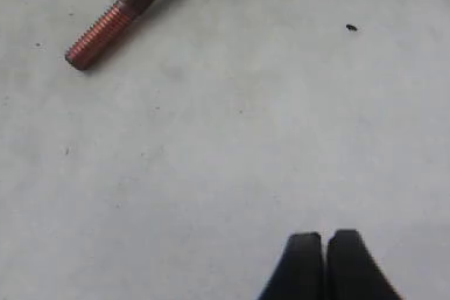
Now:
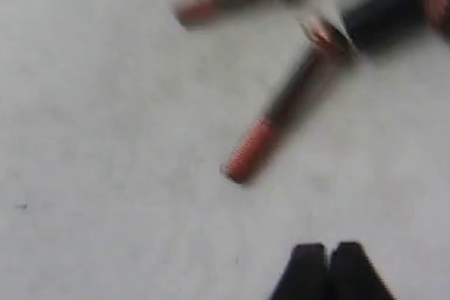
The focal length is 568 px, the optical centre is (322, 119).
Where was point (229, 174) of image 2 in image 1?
[70, 61]
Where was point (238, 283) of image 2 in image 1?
[68, 174]
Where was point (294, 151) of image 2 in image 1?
[150, 41]
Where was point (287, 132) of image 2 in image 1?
[145, 22]
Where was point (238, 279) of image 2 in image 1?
[68, 170]
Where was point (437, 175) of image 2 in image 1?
[301, 72]
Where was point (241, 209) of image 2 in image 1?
[82, 98]
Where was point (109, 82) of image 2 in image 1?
out of view
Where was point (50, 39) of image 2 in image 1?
out of view
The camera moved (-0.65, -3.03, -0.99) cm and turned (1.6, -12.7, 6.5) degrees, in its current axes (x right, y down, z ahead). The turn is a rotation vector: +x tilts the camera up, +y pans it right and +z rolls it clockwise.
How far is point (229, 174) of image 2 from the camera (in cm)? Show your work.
Same point in image 1: (70, 61)
Lens distortion: small
With the camera's turn undone = (70, 61) rotated by (-1.6, 12.7, -6.5) degrees = (206, 100)
Shift in y = 100 − 174 = -74 px
Pixels from centre = 100 − 119 = -19 px
Depth = (focal length × move down − pixels from centre × move ahead) ÷ shift = (568 × (-3.03) − (-19) × (-0.99)) ÷ (-74) = (-1721.04 − 18.81) ÷ (-74) = -1739.85 ÷ (-74) = 23.5 cm
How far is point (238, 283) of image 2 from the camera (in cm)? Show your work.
Same point in image 1: (68, 174)
Lens distortion: small
With the camera's turn undone = (68, 174) rotated by (-1.6, 12.7, -6.5) degrees = (215, 206)
Shift in y = 206 − 283 = -77 px
Pixels from centre = 206 − 119 = 87 px
Depth = (focal length × move down − pixels from centre × move ahead) ÷ shift = (568 × (-3.03) − 87 × (-0.99)) ÷ (-77) = (-1721.04 − (-86.13)) ÷ (-77) = -1634.91 ÷ (-77) = 21.2 cm
